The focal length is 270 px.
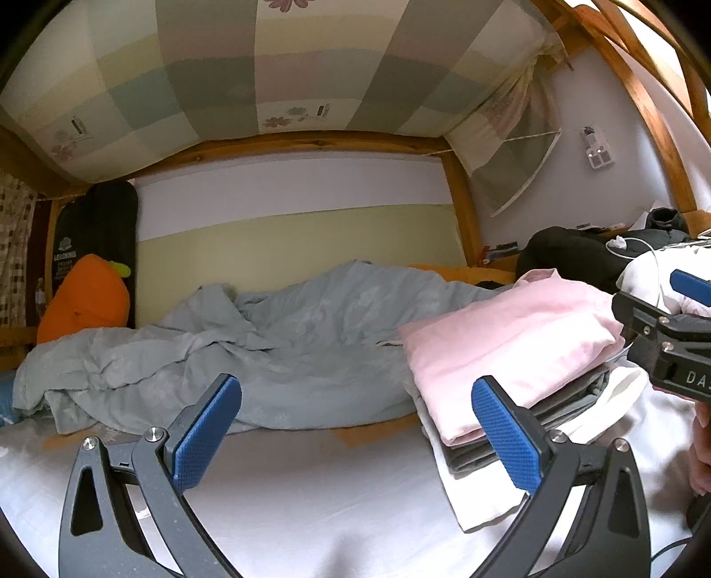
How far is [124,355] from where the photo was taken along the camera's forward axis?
1.474 ft

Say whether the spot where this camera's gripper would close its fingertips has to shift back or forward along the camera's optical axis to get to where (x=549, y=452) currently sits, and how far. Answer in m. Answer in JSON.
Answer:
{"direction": "back", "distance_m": 0.076}

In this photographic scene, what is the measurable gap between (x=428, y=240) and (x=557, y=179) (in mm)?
624

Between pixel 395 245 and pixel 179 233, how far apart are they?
2.850 ft

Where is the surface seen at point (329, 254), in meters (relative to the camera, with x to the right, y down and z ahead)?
(-0.092, -0.162, 1.018)

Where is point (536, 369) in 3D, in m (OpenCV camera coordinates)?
(0.135, 0.053, 0.165)

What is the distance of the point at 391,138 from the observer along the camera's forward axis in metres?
1.075

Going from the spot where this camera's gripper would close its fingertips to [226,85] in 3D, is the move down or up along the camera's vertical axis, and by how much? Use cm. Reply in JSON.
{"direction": "up", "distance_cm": 61.8}

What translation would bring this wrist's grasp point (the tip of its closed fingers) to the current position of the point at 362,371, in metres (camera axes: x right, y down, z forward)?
(0.014, 0.083, 0.298)

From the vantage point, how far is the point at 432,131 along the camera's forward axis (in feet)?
3.423

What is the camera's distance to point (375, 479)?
235mm

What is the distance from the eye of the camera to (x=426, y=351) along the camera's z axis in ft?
0.762

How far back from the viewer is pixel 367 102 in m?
0.758

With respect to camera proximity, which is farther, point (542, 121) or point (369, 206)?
point (369, 206)

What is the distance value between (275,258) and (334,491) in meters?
0.852

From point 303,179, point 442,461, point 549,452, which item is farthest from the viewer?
point 303,179

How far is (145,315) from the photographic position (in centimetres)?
80.5

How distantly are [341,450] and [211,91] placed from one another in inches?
35.10

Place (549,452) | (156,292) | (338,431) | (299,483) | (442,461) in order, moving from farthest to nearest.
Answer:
(156,292) > (338,431) > (299,483) > (442,461) > (549,452)

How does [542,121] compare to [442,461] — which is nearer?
[442,461]

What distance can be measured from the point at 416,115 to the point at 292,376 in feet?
3.337

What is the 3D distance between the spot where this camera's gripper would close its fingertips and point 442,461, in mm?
136

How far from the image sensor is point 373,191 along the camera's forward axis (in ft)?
3.600

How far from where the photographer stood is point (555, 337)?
0.565ft

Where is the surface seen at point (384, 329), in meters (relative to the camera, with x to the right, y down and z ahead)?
(0.066, 0.069, 0.593)

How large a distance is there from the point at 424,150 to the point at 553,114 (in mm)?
668

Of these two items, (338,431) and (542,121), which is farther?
(542,121)
